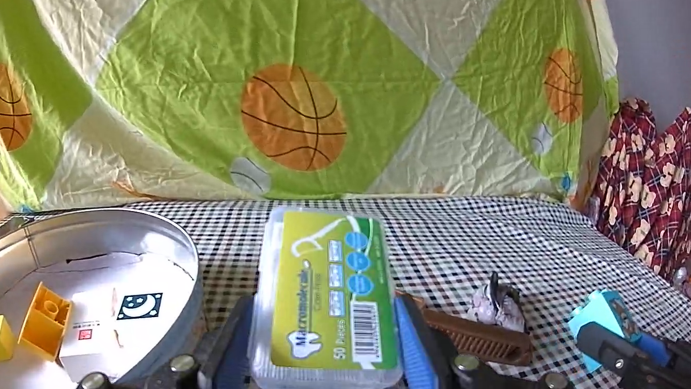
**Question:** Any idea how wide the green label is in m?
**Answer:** Around 0.043 m

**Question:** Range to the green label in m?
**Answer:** Around 0.107 m

